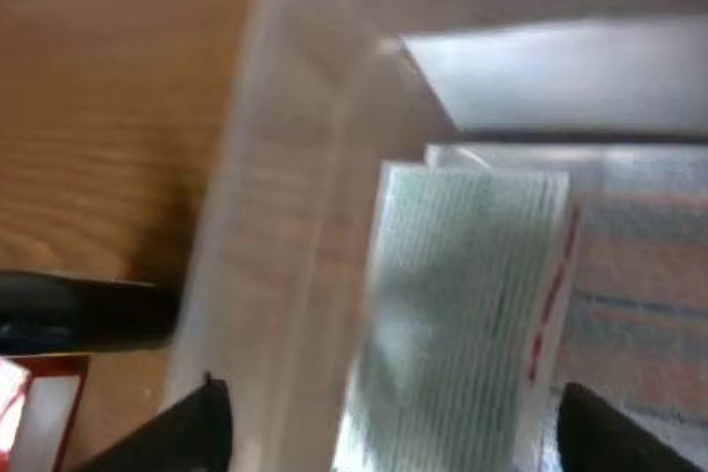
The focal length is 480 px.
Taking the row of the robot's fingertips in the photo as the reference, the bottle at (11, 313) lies above it.
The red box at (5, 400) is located 23.5 cm from the end effector's fingertips.
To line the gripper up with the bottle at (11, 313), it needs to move 14.1 cm to the left.
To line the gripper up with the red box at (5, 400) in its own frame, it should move 19.0 cm to the left and 9.2 cm down.
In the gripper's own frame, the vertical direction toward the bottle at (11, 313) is down.
